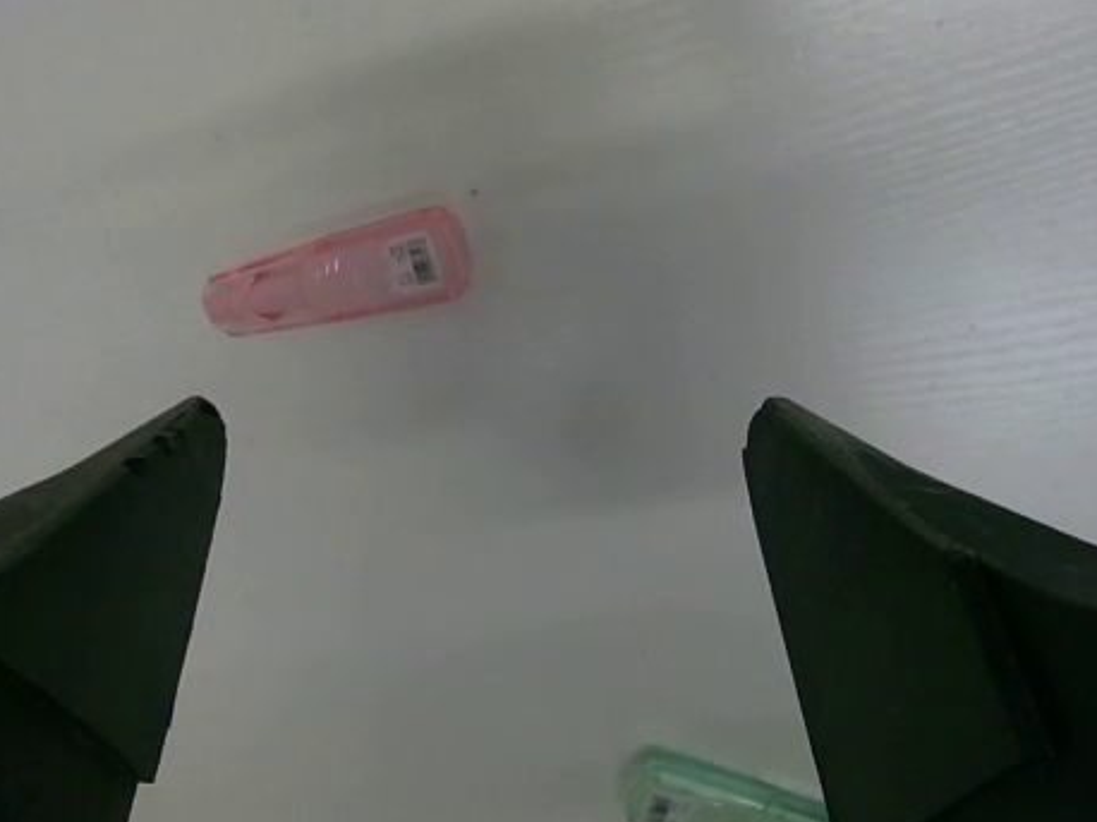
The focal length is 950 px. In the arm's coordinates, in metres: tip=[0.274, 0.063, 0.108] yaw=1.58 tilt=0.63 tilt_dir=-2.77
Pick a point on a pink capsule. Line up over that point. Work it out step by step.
Pink capsule: at (405, 260)
Where the gripper would land: (591, 249)
Gap right in the image: about -0.049 m
Gap up in the image: about -0.003 m
Image right, in the arm's axes = (cos(yaw), sin(yaw)) = (cos(1.58), sin(1.58)) = (-0.009, 1.000)
Image up, in the arm's axes = (-sin(yaw), cos(yaw)) = (-1.000, -0.009)
Move = gap right * image right + gap up * image up = -0.049 * (-0.009, 1.000) + (-0.003) * (-1.000, -0.009) = (0.003, -0.049) m
Target = tip + move = (0.274, 0.063) + (0.003, -0.049) = (0.277, 0.014) m
Length of the move = sqrt(0.003^2 + (-0.049)^2) = 0.049 m
Already lined up (within 0.02 m)? 0.049 >= 0.02, so no
